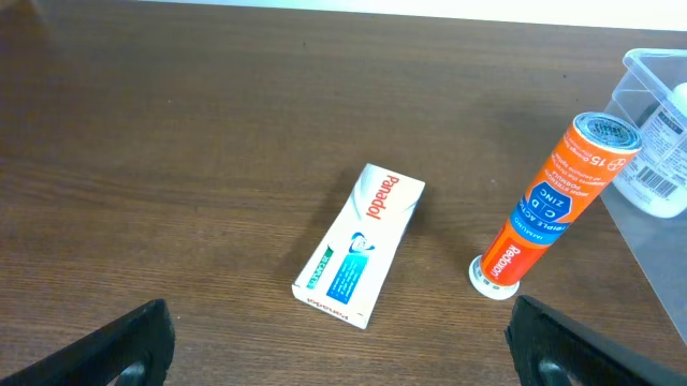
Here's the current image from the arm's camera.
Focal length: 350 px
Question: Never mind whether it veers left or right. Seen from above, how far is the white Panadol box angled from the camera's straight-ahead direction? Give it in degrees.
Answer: 23

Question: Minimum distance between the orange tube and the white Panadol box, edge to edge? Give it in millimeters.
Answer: 53

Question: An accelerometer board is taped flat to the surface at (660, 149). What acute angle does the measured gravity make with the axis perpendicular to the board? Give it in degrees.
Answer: 82

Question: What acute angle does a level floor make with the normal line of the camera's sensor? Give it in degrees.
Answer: 49

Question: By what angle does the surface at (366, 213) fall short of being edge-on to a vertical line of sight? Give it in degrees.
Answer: 90

